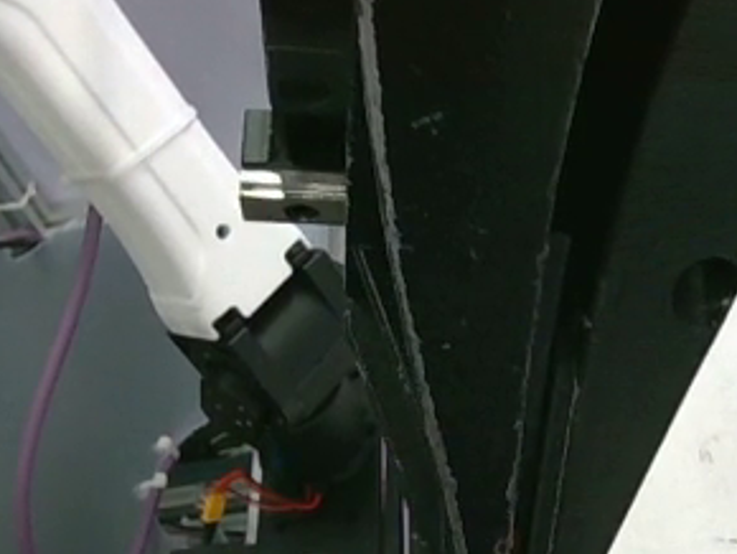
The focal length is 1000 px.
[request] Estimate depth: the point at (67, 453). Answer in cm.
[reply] around 60.7 cm
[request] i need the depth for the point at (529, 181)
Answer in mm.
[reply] around 91 mm
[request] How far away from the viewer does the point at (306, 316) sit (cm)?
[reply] around 46.4 cm
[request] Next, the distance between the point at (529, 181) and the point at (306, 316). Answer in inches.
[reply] around 14.8 in
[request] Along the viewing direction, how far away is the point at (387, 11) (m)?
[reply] around 0.082 m
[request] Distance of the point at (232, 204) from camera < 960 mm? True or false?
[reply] true
